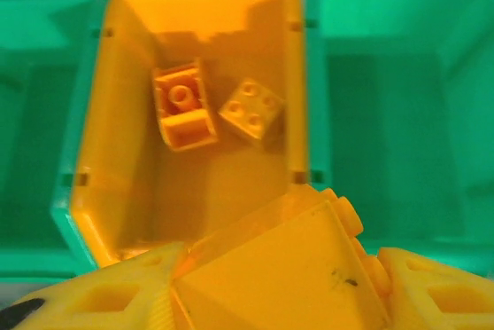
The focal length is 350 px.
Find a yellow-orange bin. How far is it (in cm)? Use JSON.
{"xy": [144, 195], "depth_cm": 23.5}
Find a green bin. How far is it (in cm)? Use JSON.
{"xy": [423, 129], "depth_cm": 25.9}
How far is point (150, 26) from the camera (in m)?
0.24
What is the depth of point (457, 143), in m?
0.25
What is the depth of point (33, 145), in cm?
27.1
